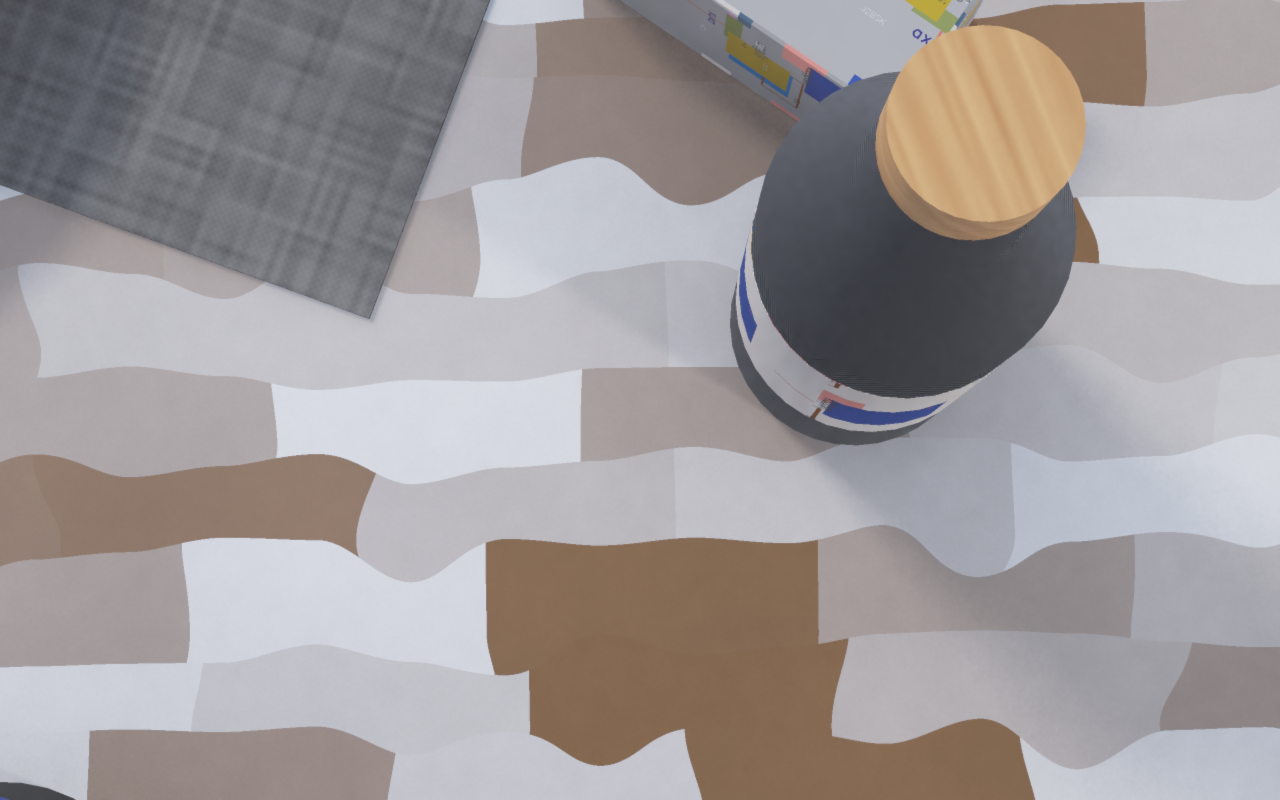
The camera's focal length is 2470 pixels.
Please report the distance between the lens and the bottle @ x=910, y=237.
Options: 0.243 m | 0.399 m
-> 0.399 m
Is the camera closer to point x=411, y=523 than to point x=767, y=235?
Options: Yes | No
-> No
From this vantage point, how far off is point x=943, y=285?
Options: 0.765 m | 1.382 m | 0.424 m
-> 0.424 m
Point x=656, y=17: more than 1 m from the lens or not?
Options: No | Yes
-> No
Depth estimate for point x=793, y=581, please.
Options: 0.979 m | 0.594 m
-> 0.594 m
What is the distance between the camera and point x=335, y=390?
Options: 0.598 m | 0.414 m
-> 0.598 m
